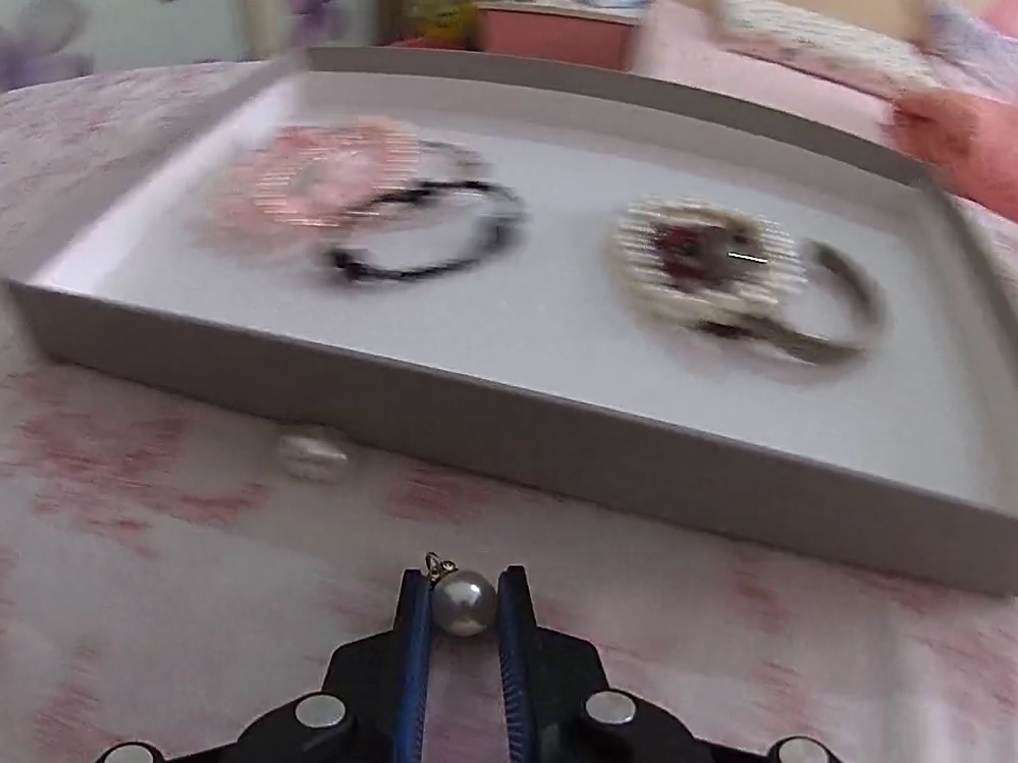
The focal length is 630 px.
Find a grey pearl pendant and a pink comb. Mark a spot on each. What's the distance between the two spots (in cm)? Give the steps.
Grey pearl pendant: pixel (464, 603), depth ≈ 11.7 cm
Pink comb: pixel (314, 178), depth ≈ 21.0 cm
Gap in the image plane ≈ 13.5 cm
Depth gap = 21.0 − 11.7 = 9.3 cm
Total distance = √(gap in the image plane² + depth gap²) = √(13.5² + 9.3²) = 16.4 cm
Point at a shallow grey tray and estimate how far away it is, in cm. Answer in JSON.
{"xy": [548, 438], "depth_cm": 12.2}
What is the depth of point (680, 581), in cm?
12.9
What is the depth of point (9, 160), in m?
0.298
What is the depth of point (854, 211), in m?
0.228
